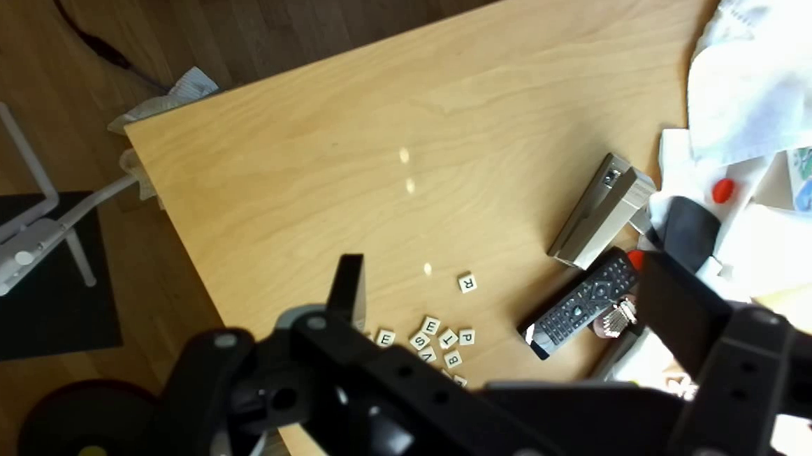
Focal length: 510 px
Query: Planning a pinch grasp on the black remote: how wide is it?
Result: Approx. 2.1 inches
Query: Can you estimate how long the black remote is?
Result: Approx. 6.3 inches
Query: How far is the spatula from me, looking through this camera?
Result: Approx. 26.4 inches
